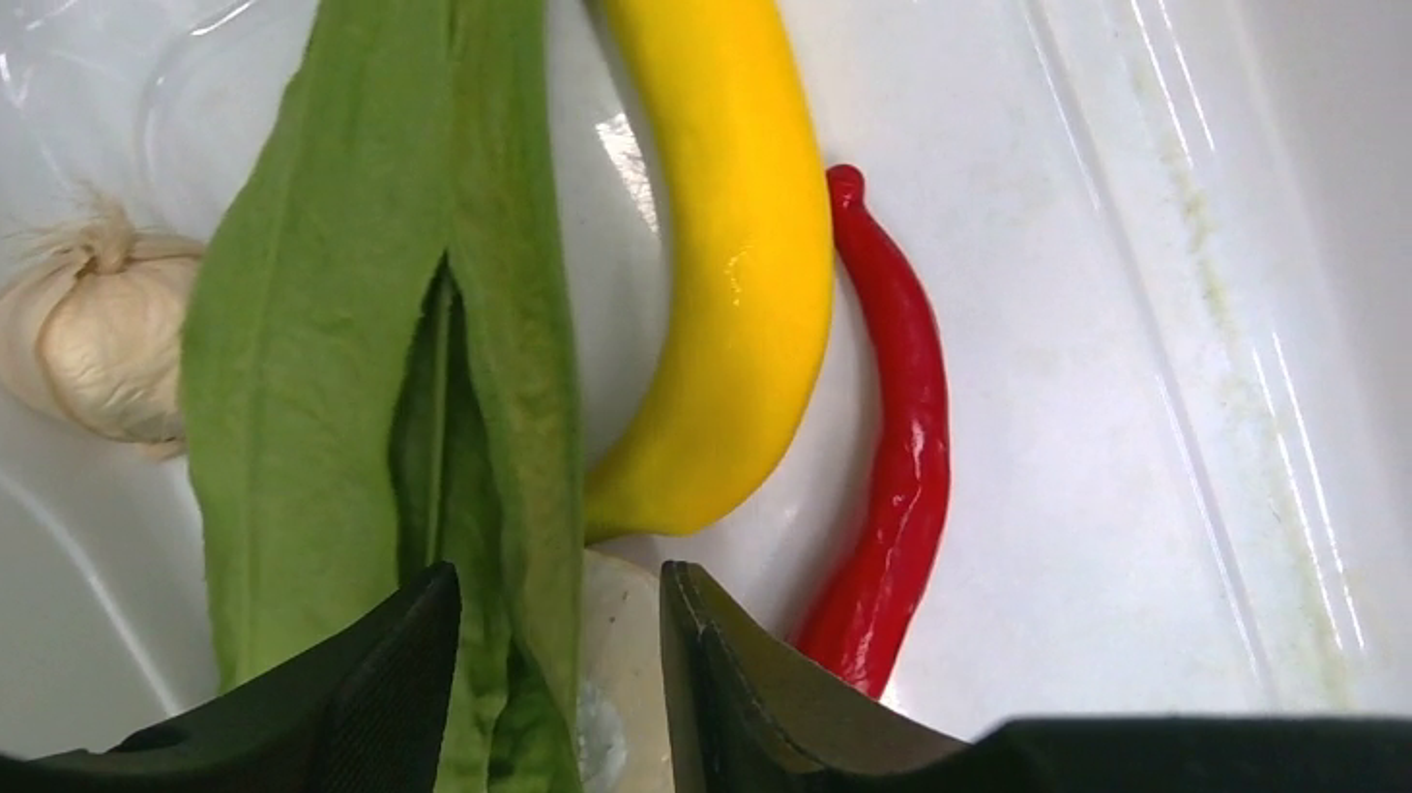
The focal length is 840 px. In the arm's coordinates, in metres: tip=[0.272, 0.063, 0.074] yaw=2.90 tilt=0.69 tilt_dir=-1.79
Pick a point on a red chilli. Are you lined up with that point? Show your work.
Red chilli: pixel (850, 637)
Spot straight below the gripper: (559, 574)
Offset right in the picture ≈ 0.063 m
Offset up in the picture ≈ -0.025 m
Picture right, in the arm's axes = (cos(yaw), sin(yaw)) = (cos(2.90), sin(2.90)) = (-0.971, 0.239)
Picture up, in the arm's axes = (-sin(yaw), cos(yaw)) = (-0.239, -0.971)
Move = offset right × picture right + offset up × picture up = 0.063 × (-0.971, 0.239) + (-0.025) × (-0.239, -0.971) = (-0.055, 0.039) m
New position = tip + move = (0.272, 0.063) + (-0.055, 0.039) = (0.217, 0.102) m
Distance to move = √((-0.055)² + 0.039²) = 0.067 m
Lined up (within 0.02 m)? 0.067 ≥ 0.02, so no
